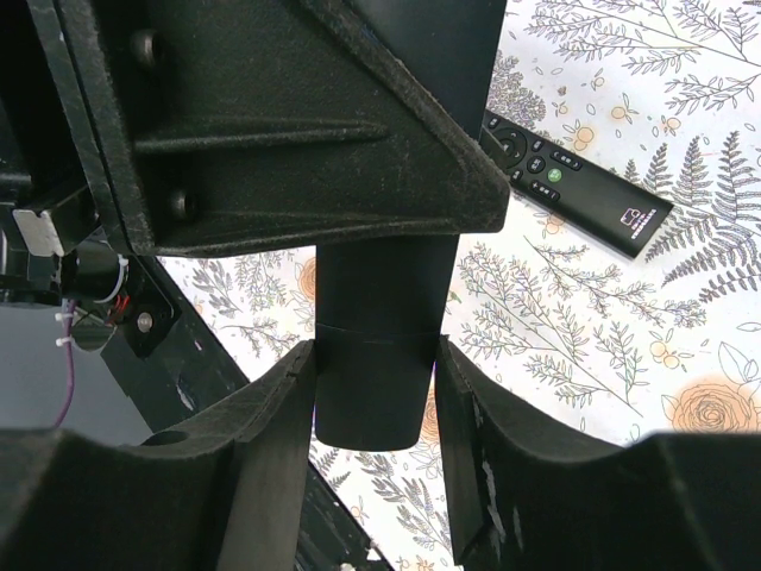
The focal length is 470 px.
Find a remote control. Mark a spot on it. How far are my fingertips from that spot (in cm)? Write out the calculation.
Where the fingertips would meet: pixel (376, 351), depth ≈ 14.9 cm
Remote control: pixel (609, 207), depth ≈ 29.5 cm
Forward = object depth - fingertip depth = 29.5 - 14.9 = 14.6 cm
Right of the fingertips ≈ 14.6 cm
Down from the fingertips ≈ -7.2 cm
Total distance = √(forward² + right² + down²) = √(14.6² + 14.6² + (-7.2)²) = 21.9 cm
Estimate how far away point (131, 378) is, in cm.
48.0
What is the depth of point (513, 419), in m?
0.084
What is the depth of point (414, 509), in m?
0.345
